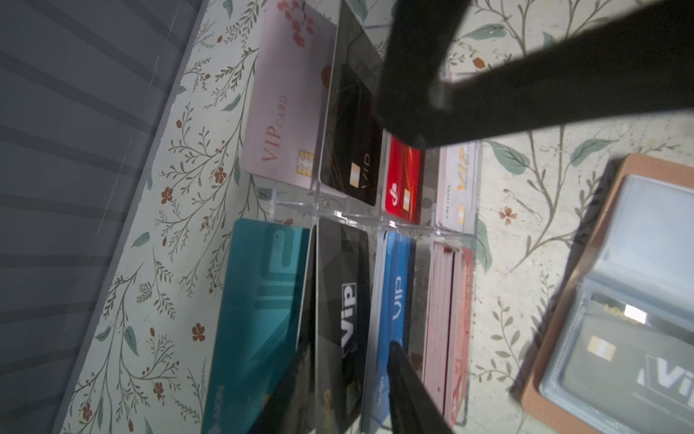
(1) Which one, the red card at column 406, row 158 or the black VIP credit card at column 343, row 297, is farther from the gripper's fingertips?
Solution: the red card
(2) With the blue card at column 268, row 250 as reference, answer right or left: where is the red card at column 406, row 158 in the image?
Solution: right
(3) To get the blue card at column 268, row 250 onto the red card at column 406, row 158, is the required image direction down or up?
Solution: up
